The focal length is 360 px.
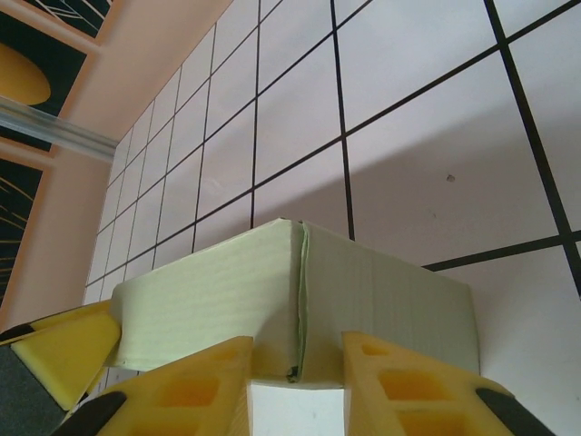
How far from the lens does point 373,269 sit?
0.113m

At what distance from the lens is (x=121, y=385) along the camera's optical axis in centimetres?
6.8

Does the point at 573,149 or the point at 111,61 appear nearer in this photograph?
the point at 573,149

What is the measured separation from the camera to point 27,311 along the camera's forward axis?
0.634m

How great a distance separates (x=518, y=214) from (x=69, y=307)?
0.752 meters

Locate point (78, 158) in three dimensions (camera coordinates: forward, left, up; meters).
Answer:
(0.779, 0.464, 0.138)

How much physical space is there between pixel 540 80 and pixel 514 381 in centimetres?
12.6

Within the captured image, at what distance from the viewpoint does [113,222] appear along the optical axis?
2.043 ft

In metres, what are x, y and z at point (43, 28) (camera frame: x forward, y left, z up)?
(0.546, 0.380, 0.297)

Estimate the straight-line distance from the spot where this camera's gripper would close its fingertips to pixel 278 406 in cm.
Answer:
15.0

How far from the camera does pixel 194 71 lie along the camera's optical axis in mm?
505

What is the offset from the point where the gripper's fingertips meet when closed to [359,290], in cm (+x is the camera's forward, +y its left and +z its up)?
(1.2, -1.8, 1.4)

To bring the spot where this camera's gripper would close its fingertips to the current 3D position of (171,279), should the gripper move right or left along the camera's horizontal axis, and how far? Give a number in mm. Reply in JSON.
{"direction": "left", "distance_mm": 50}

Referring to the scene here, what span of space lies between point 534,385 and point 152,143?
571mm

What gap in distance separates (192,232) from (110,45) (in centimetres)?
40.2

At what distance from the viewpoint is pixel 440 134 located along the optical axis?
0.186m

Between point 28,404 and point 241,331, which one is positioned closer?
point 241,331

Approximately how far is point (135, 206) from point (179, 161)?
14.2cm

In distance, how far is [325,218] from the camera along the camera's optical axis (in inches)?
9.20

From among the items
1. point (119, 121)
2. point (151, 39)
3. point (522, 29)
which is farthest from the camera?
point (119, 121)

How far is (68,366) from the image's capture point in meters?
0.148

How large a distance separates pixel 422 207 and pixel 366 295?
0.093 meters

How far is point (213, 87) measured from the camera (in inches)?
17.19

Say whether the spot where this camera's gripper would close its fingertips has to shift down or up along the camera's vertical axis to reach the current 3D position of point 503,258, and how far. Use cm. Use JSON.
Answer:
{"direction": "up", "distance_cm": 1.9}

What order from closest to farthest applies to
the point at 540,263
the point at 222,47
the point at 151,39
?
the point at 540,263
the point at 222,47
the point at 151,39

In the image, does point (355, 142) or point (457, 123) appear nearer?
point (457, 123)

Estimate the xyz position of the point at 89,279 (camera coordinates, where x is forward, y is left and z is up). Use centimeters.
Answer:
(65.1, 36.7, -10.5)
